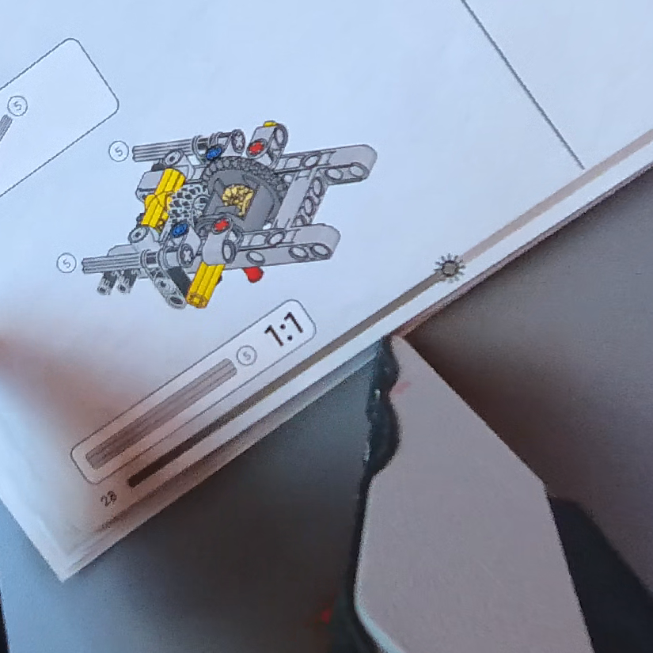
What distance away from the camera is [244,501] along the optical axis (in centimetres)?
14.9

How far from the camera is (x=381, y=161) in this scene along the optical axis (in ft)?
0.487

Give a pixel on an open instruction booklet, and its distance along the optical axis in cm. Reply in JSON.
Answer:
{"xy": [232, 4], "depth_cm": 14.1}

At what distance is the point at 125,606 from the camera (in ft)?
0.463

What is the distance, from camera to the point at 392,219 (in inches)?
5.86

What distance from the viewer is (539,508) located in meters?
0.093
